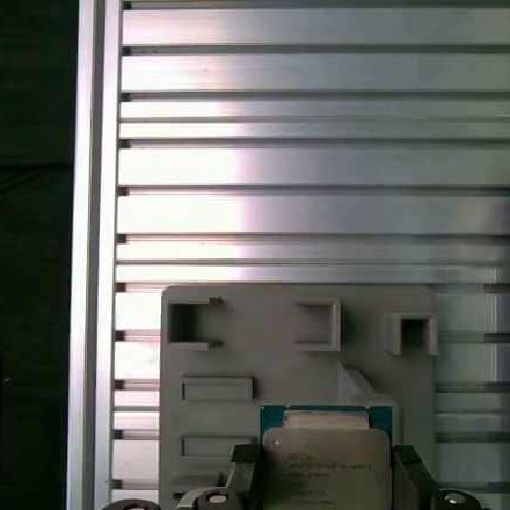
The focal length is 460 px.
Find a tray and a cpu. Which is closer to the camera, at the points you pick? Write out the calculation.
Tray: at (278, 348), depth: about 36.5 cm
Cpu: at (320, 487), depth: about 15.0 cm
Comparison: 15.0 < 36.5
Answer: cpu
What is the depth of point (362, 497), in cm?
14.9
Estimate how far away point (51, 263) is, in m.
1.217
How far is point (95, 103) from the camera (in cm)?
38.4
